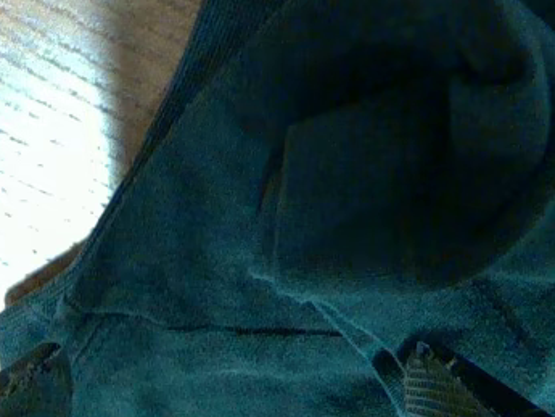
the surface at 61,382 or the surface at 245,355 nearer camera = surface at 61,382
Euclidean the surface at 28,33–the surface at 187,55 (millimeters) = 33
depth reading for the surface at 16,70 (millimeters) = 105
